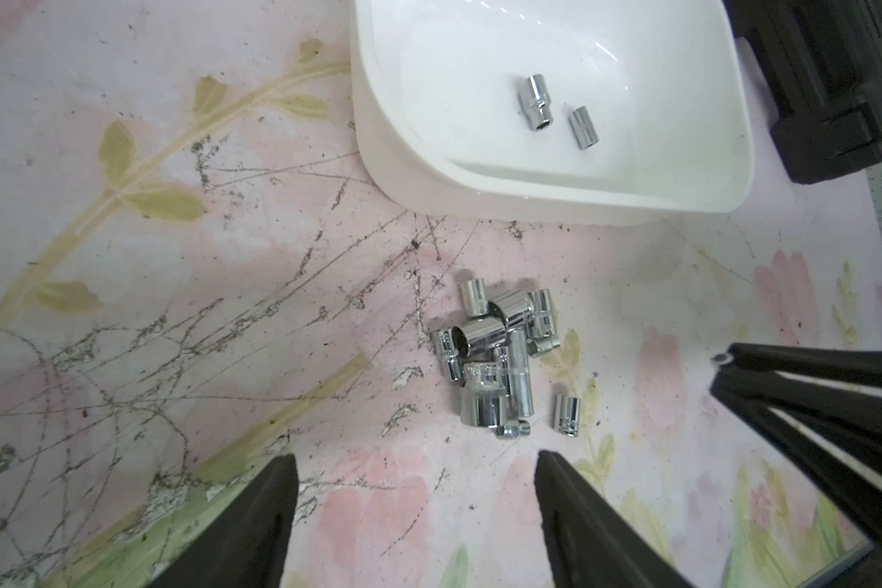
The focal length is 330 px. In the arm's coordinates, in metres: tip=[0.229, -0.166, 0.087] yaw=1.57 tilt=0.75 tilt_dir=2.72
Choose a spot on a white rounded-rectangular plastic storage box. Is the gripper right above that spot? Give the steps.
White rounded-rectangular plastic storage box: pixel (639, 60)
Spot straight below the gripper: (366, 429)
Gap right in the picture: about 0.192 m
Gap up in the picture: about 0.234 m
Picture right, in the arm's axes = (cos(yaw), sin(yaw)) = (cos(1.57), sin(1.57)) = (0.001, 1.000)
Picture up, in the arm's axes = (-sin(yaw), cos(yaw)) = (-1.000, 0.001)
Move = gap right * picture right + gap up * picture up = 0.192 * (0.001, 1.000) + 0.234 * (-1.000, 0.001) = (-0.234, 0.192) m
Goal = tip + move = (0.229, -0.166) + (-0.234, 0.192) = (-0.005, 0.026) m
Distance to move = sqrt((-0.234)^2 + 0.192^2) = 0.303 m
Lined up (within 0.02 m)? 0.303 >= 0.02, so no
